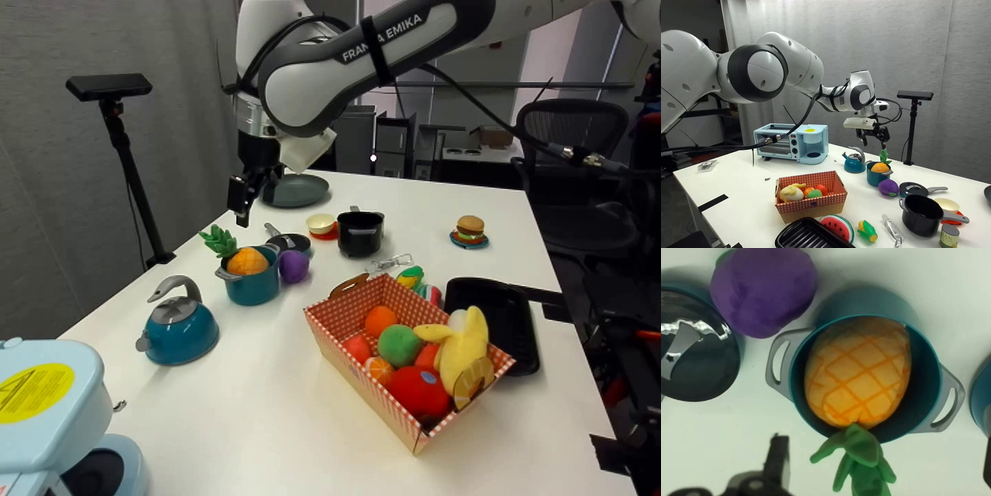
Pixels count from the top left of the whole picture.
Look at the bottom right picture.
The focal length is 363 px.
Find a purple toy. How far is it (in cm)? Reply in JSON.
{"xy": [764, 286], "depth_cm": 25.9}
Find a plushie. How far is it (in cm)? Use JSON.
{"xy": [860, 371], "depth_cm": 24.7}
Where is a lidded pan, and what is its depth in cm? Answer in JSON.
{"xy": [680, 350], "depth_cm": 31.3}
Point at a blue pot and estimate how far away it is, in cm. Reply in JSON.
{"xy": [868, 301], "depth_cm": 27.0}
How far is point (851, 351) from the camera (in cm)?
25.0
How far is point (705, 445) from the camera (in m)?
0.425
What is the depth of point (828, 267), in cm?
30.6
